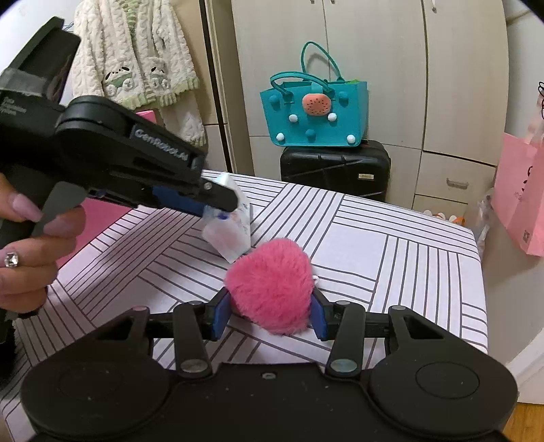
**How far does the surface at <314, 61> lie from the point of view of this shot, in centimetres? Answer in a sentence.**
The distance from the camera to the surface at <314, 61> is 73.3 cm.

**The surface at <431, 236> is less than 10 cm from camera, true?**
No.

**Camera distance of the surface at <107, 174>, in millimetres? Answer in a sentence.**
The distance from the camera to the surface at <107, 174> is 122 mm.

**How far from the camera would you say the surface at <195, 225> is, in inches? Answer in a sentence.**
The surface at <195, 225> has a depth from the camera of 9.9 in.

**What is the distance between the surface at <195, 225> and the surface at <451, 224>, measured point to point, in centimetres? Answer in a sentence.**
distance from the surface at <195, 225> to the surface at <451, 224> is roughly 26.9 cm

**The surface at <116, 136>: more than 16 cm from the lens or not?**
No.

